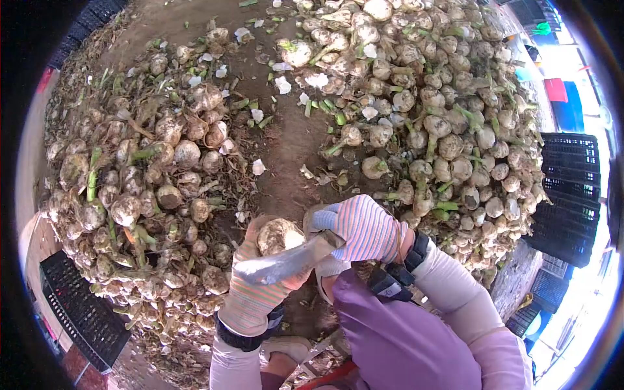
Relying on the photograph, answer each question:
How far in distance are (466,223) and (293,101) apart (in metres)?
0.498

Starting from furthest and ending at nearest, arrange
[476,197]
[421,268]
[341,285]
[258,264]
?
[476,197] → [341,285] → [421,268] → [258,264]

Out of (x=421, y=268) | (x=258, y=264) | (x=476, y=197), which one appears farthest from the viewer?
(x=476, y=197)

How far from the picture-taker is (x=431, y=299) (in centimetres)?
24.5

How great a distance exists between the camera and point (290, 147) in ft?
1.356

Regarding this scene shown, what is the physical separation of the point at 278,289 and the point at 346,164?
0.312 meters

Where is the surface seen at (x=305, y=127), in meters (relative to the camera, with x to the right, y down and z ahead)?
(-0.028, -0.165, 0.413)

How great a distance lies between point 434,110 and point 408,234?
27.5cm

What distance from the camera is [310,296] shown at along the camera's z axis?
0.468 meters

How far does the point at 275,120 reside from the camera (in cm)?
39.8

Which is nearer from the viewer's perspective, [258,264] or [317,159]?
[258,264]

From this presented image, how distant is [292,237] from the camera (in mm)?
215

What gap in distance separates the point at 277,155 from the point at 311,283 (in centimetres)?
31.0

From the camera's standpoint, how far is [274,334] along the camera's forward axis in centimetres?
47.2

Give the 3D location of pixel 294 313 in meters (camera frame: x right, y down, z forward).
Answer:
(-0.065, 0.294, 0.472)

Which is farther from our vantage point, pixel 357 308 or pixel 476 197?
pixel 476 197

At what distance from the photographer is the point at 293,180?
42.5 centimetres

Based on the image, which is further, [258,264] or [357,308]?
[357,308]

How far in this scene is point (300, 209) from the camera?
1.436 ft

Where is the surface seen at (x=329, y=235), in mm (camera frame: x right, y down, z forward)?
(13, 37, 233)

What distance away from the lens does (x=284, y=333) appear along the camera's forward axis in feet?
1.562

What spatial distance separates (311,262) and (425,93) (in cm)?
39.5

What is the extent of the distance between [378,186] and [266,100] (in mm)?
324
